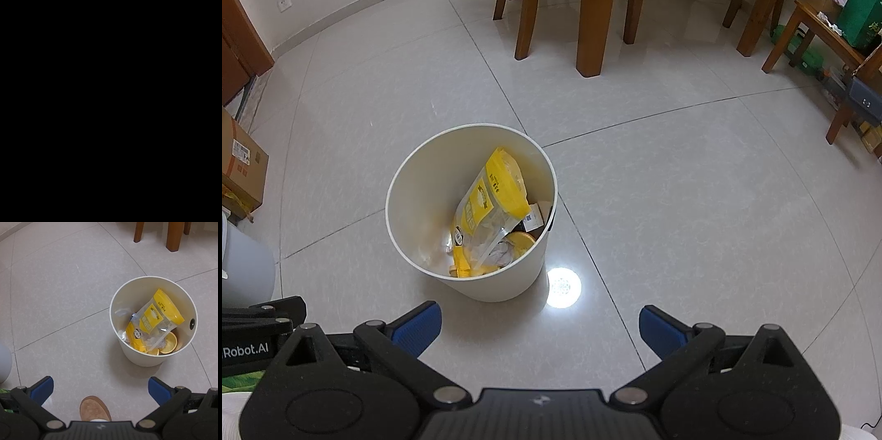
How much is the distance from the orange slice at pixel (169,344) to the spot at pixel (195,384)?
0.227 metres
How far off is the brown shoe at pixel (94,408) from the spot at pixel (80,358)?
0.222 metres
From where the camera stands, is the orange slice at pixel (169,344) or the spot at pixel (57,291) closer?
The orange slice at pixel (169,344)
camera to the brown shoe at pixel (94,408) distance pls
0.554 metres
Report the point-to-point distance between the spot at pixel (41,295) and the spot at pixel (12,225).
1.270 metres
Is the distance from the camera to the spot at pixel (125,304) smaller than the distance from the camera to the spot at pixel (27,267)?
Yes
